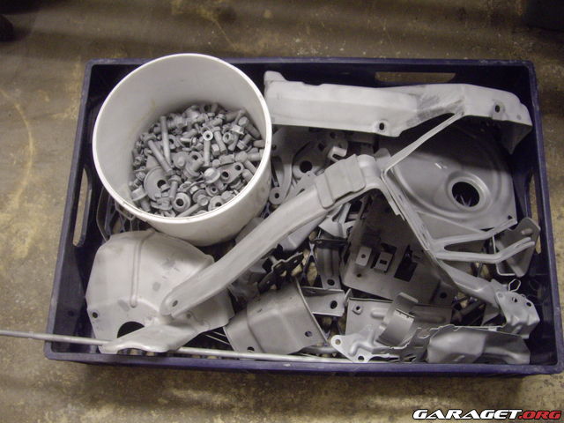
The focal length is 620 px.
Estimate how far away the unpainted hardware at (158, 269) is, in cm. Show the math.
Edges: (85, 299), (230, 299)
True size ≈ 18.9 cm
Apparent size = 230 - 85 = 145 px
Depth = focal length × true size / apparent size = 620 × 18.9 / 145 = 80.8 cm
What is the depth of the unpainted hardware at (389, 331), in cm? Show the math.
Edges: (329, 341), (449, 312)
True size ≈ 15.9 cm
Apparent size = √((449 - 329)² + (341 - 312)²) = 123 px
Depth = focal length × true size / apparent size = 620 × 15.9 / 123 = 80.1 cm
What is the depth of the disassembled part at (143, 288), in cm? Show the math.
Edges: (85, 300), (230, 300)
True size ≈ 19.0 cm
Apparent size = 230 - 85 = 145 px
Depth = focal length × true size / apparent size = 620 × 19.0 / 145 = 81.2 cm
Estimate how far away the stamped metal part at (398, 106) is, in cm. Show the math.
Edges: (264, 91), (532, 123)
True size ≈ 36.9 cm
Apparent size = √((532 - 264)² + (123 - 91)²) = 270 px
Depth = focal length × true size / apparent size = 620 × 36.9 / 270 = 84.7 cm
